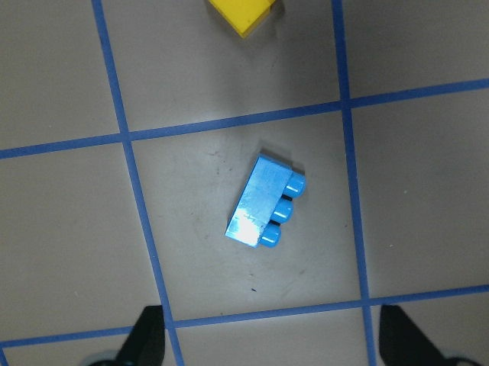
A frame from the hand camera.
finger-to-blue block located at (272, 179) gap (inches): 8.3
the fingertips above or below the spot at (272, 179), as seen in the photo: below
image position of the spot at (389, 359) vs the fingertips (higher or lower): lower
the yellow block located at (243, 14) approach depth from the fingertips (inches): 7.4
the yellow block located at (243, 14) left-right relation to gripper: left
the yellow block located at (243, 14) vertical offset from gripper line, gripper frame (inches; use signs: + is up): 7.6
